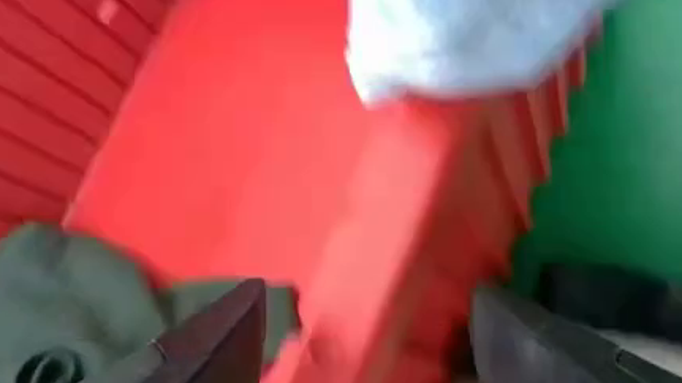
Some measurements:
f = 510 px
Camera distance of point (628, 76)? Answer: Somewhere near 31.1 centimeters.
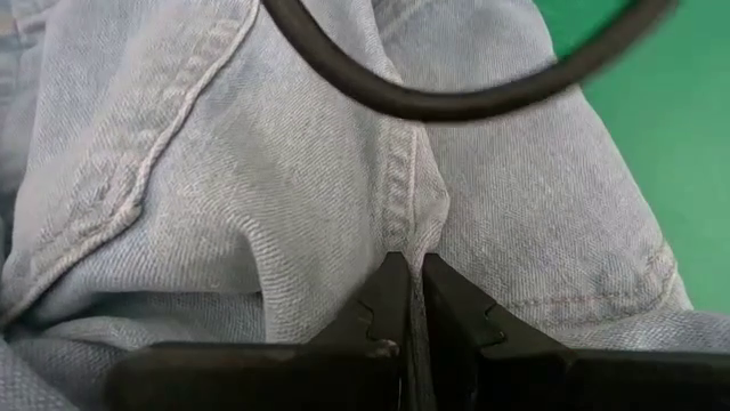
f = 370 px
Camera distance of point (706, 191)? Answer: Somewhere near 17.1 centimeters.
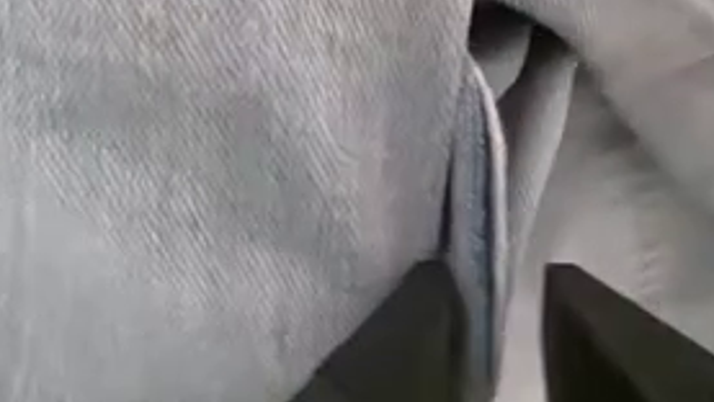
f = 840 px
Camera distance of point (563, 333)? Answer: Somewhere near 9.0 centimeters.
